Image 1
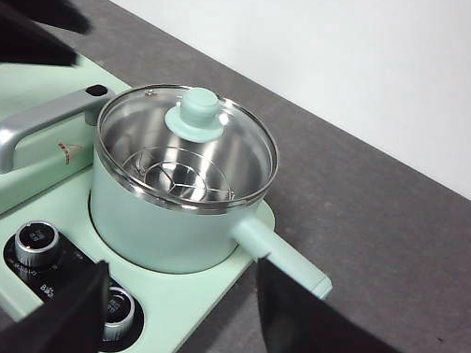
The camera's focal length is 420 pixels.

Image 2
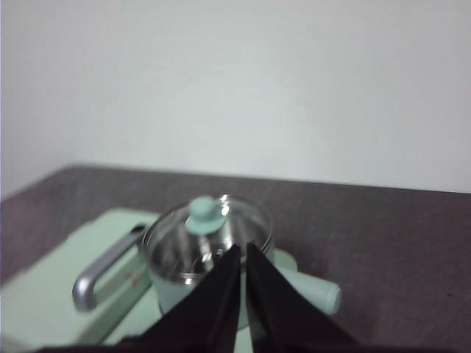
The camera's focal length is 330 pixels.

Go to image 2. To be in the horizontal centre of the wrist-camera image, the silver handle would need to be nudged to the right.
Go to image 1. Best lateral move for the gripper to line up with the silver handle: left.
